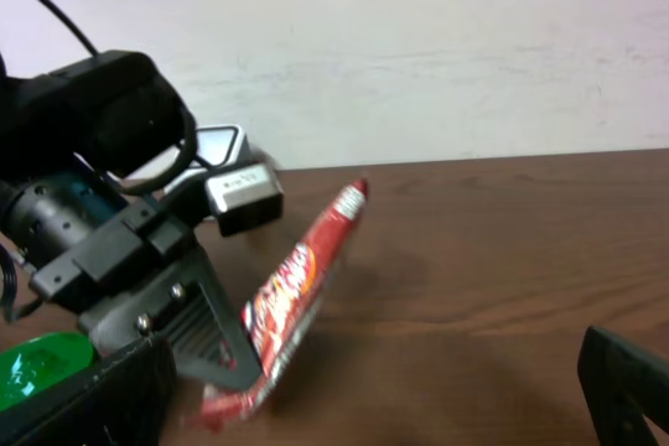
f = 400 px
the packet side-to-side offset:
left 4.5 centimeters
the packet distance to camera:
21.9 centimeters
